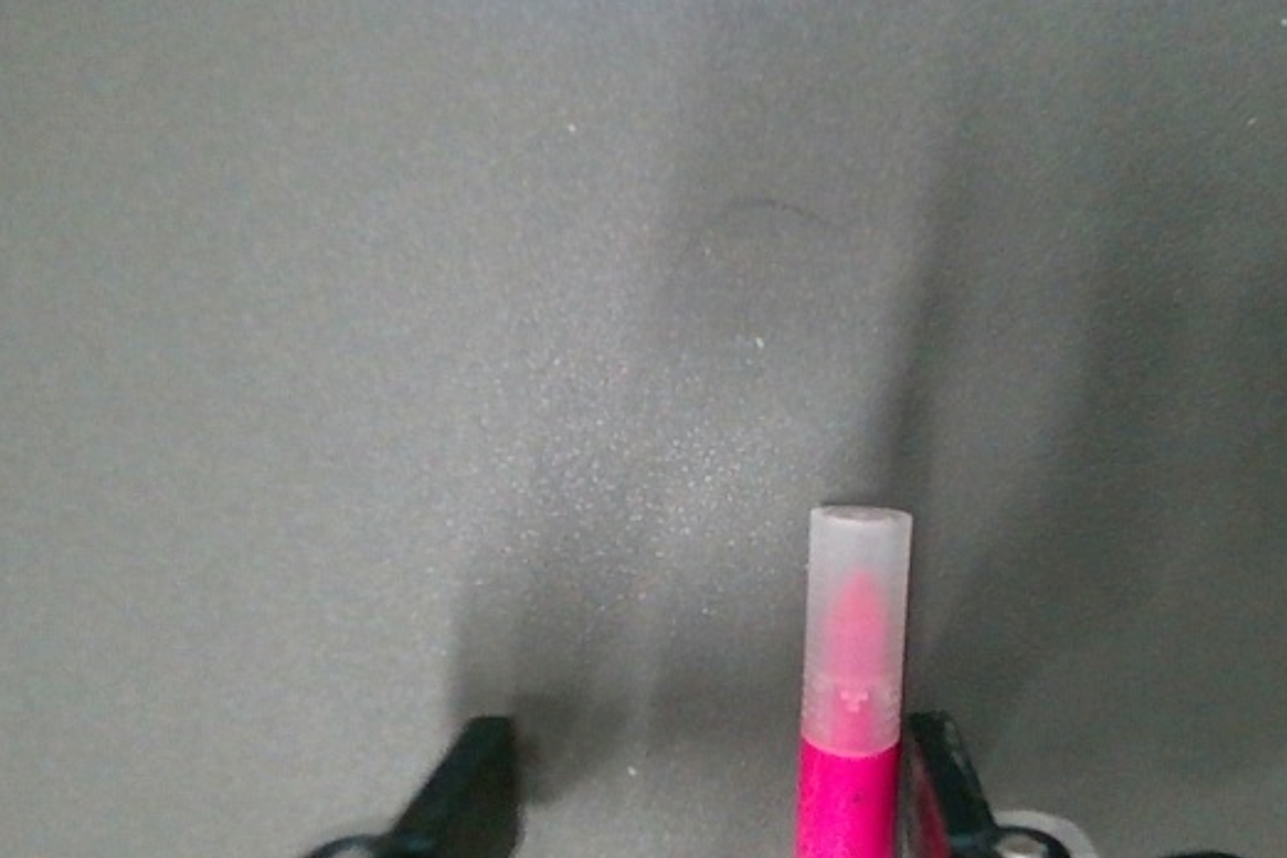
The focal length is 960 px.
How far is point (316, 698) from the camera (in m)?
0.158
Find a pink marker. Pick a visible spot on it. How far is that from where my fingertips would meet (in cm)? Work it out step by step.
Where the fingertips would meet: pixel (712, 798), depth ≈ 16.4 cm
Pink marker: pixel (859, 548), depth ≈ 14.0 cm
Ahead = object depth − fingertip depth = 14.0 − 16.4 = -2.4 cm
Right of the fingertips ≈ 2.3 cm
Down from the fingertips ≈ -4.6 cm
Total distance = √(ahead² + right² + down²) = √((-2.4)² + 2.3² + (-4.6)²) = 5.7 cm
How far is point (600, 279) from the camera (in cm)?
14.8
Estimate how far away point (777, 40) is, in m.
0.143
